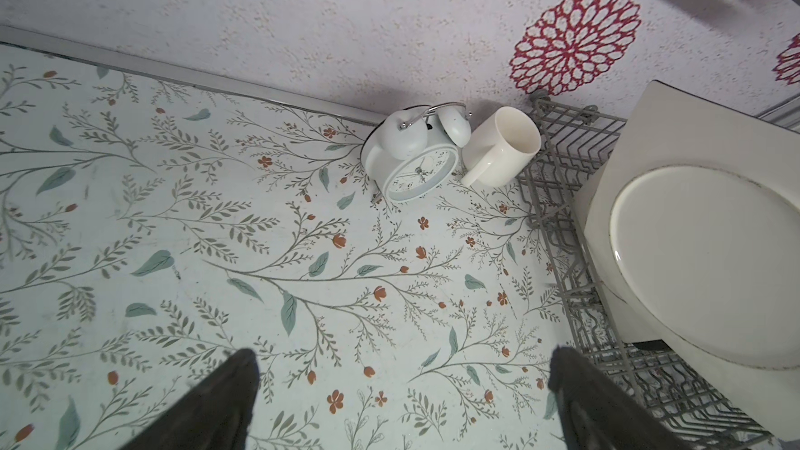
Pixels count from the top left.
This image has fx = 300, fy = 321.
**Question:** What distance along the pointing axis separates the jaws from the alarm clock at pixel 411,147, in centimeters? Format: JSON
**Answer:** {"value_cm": 21.3}

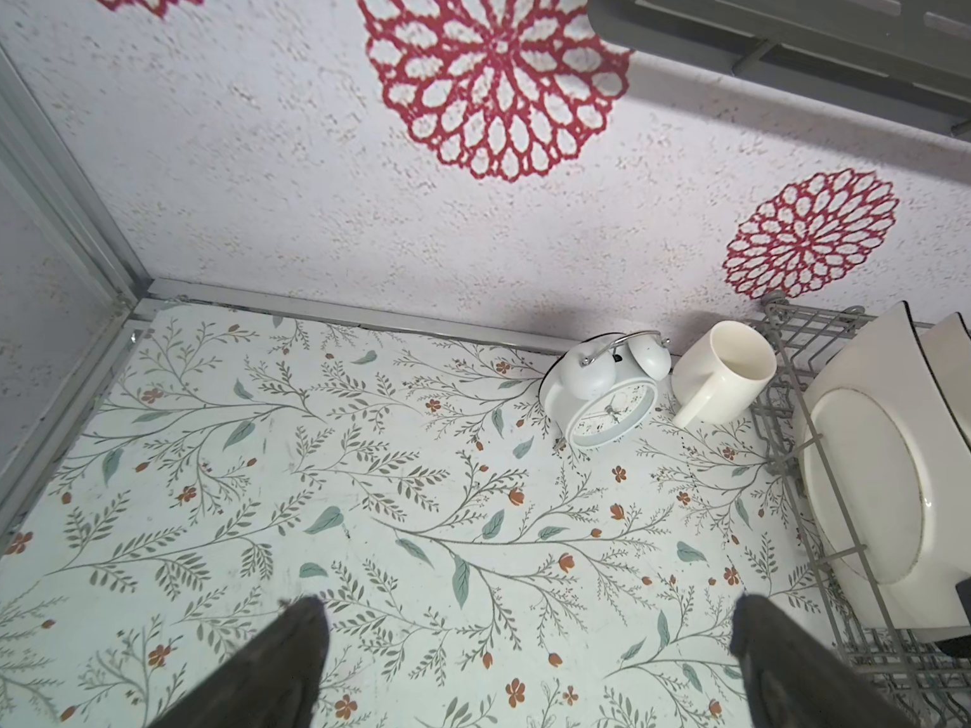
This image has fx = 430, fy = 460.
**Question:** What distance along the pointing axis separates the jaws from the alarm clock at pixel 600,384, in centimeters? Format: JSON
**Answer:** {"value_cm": 24.5}

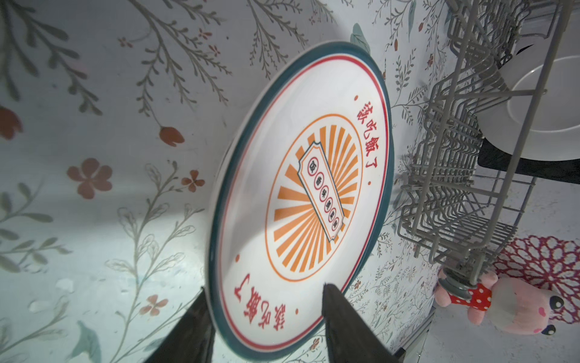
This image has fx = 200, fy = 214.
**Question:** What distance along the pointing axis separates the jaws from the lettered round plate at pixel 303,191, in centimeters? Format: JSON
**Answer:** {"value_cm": 6.0}

